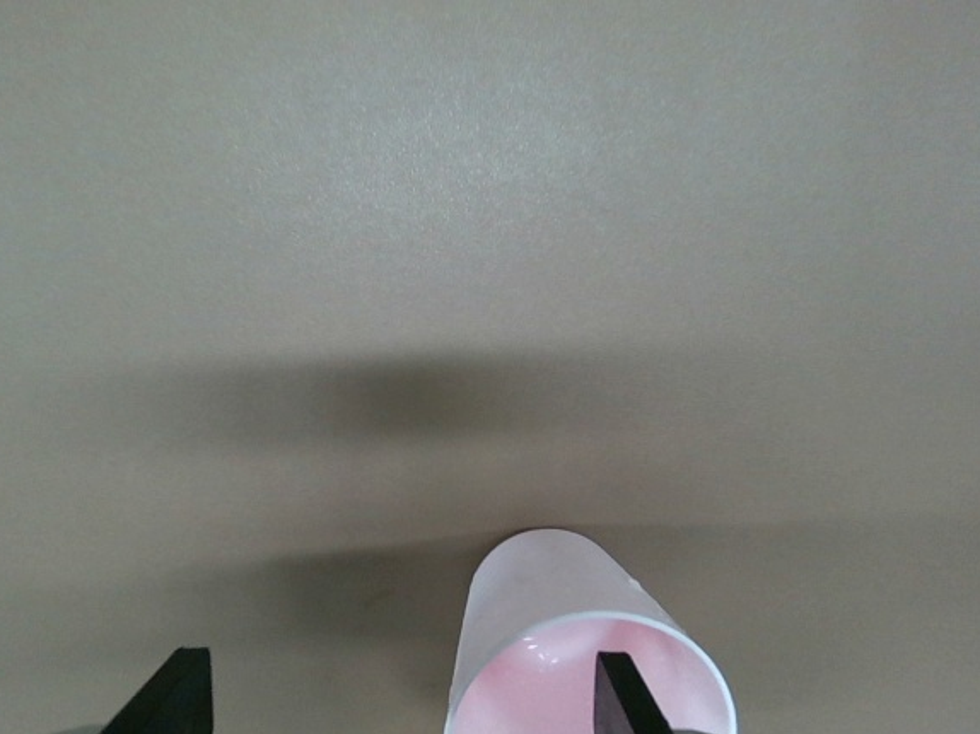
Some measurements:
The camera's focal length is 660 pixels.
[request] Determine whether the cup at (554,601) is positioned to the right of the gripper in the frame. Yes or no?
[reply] yes
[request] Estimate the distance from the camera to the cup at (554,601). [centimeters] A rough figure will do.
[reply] 17
